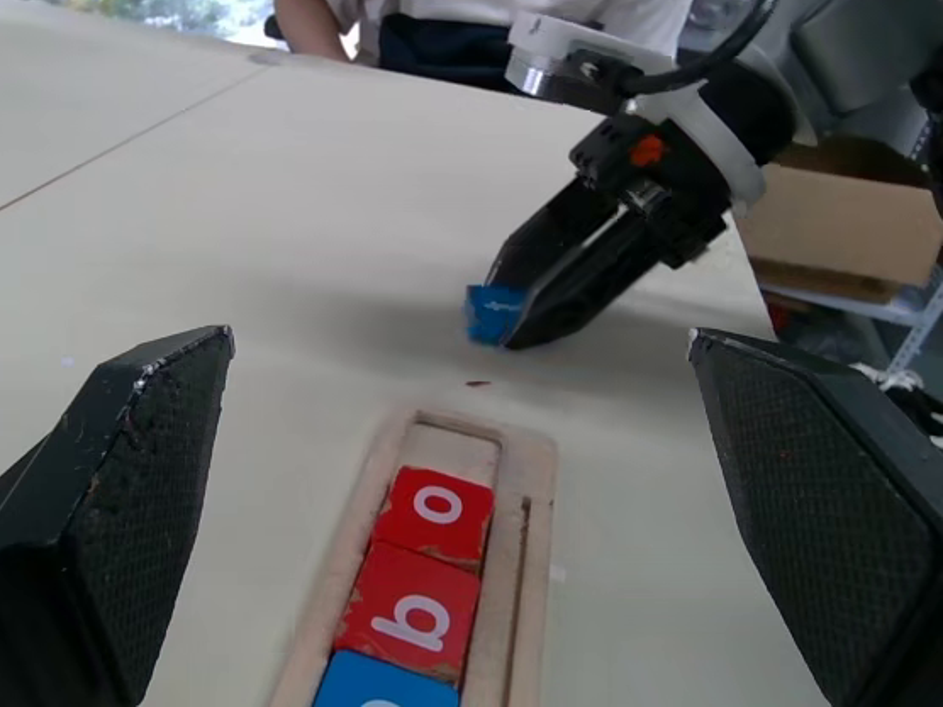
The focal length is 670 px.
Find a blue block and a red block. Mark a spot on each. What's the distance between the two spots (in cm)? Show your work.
Blue block: pixel (357, 680), depth ≈ 16.1 cm
Red block: pixel (409, 614), depth ≈ 17.7 cm
Difference across the image ≈ 1.6 cm
Depth difference = 17.7 − 16.1 = 1.6 cm
Straight-line distance = √(difference across the image² + depth difference²) = √(1.6² + 1.6²) = 2.3 cm
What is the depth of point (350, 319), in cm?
29.7
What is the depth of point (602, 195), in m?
0.288
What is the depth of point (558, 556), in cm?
20.7
